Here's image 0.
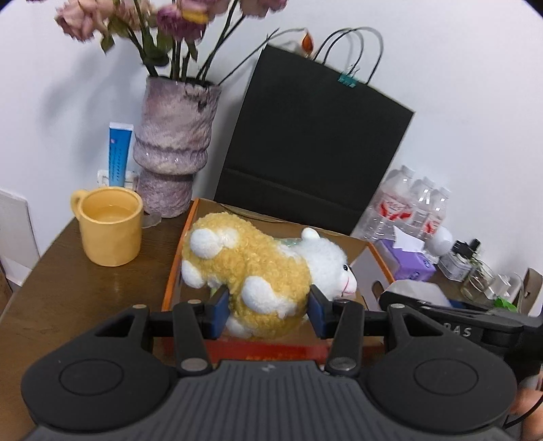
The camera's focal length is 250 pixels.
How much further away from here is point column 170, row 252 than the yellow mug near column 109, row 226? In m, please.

The range offset of point column 170, row 252 beyond the yellow mug near column 109, row 226 is 0.105 m.

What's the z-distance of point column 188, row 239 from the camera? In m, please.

Point column 188, row 239 sits 0.156 m from the camera.

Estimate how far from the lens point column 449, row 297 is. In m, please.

Point column 449, row 297 is at a depth of 0.544 m.

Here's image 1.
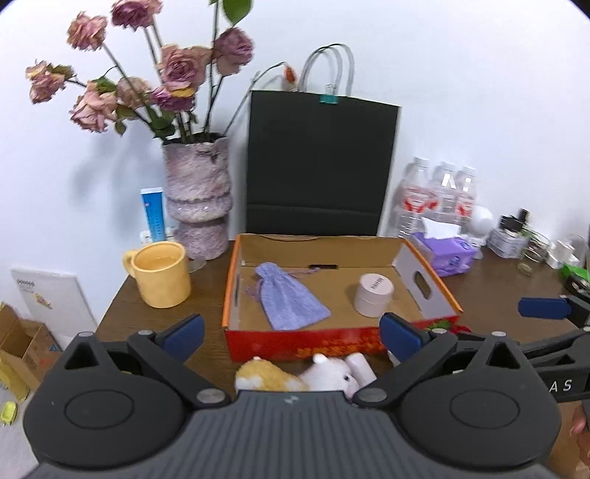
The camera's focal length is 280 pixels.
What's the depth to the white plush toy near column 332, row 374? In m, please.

The camera sees the white plush toy near column 332, row 374 at a depth of 0.281 m.

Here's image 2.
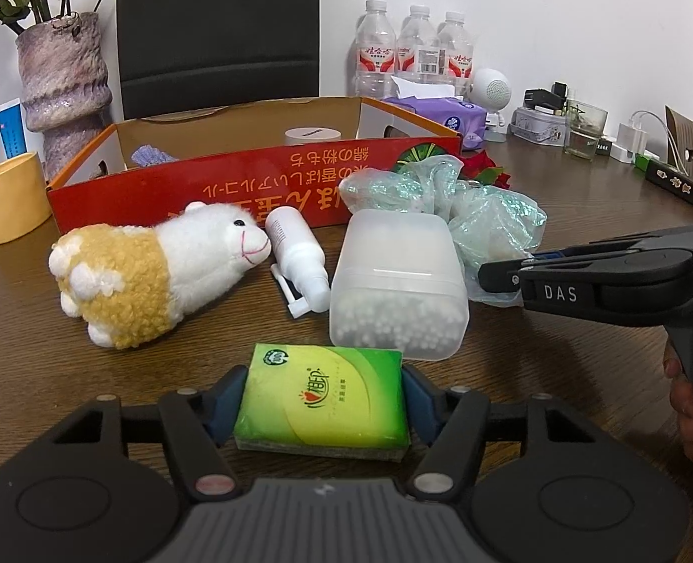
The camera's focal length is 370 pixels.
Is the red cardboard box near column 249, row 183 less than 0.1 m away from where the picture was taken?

No.

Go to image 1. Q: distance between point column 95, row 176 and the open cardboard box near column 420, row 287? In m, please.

Measured point to point, point column 95, row 176 and the open cardboard box near column 420, row 287 are 0.765 m apart.

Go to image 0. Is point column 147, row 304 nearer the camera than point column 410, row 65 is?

Yes.

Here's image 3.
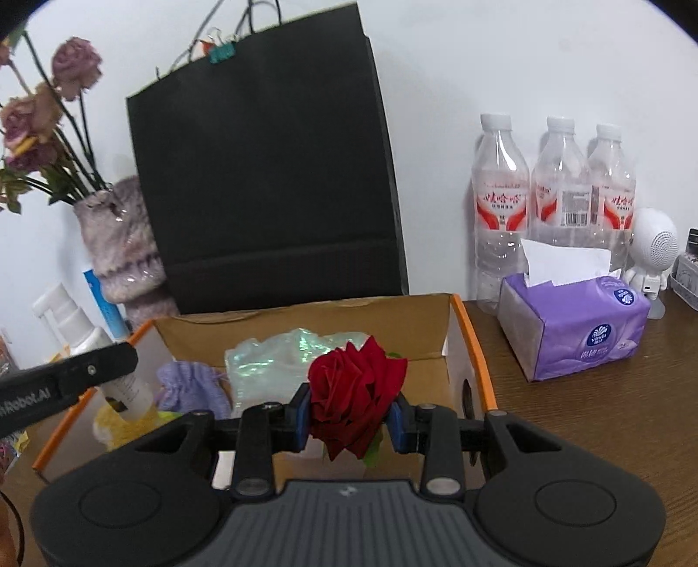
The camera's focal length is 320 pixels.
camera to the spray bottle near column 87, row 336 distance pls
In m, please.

The image puts the spray bottle near column 87, row 336 at a depth of 0.138 m.

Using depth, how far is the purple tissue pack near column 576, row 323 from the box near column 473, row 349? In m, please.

The Euclidean distance from the purple tissue pack near column 576, row 323 to the box near column 473, row 349 measures 0.108 m.

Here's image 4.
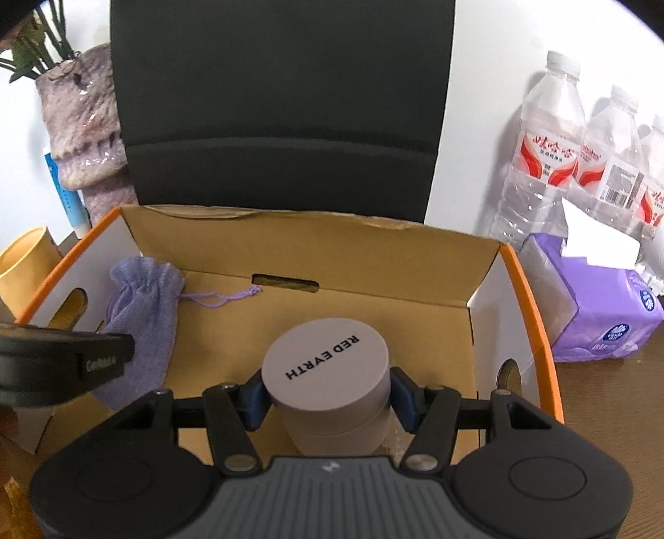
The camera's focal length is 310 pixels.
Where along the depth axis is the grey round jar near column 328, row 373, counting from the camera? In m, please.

The distance from the camera to the grey round jar near column 328, row 373 is 0.112 m.

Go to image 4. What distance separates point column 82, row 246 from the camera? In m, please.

From the lens, point column 82, row 246 is about 0.191 m away.

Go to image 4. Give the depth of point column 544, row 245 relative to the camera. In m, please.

The distance from the camera to point column 544, row 245 is 0.202 m.

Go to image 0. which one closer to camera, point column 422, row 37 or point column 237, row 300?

Of point column 422, row 37 and point column 237, row 300, nearest the camera position is point column 237, row 300.

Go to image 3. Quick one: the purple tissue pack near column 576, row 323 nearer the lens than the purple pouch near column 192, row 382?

Yes.

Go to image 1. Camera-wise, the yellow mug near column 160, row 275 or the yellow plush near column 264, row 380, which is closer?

In the comparison between the yellow mug near column 160, row 275 and the yellow plush near column 264, row 380, the closer to the camera is the yellow plush.

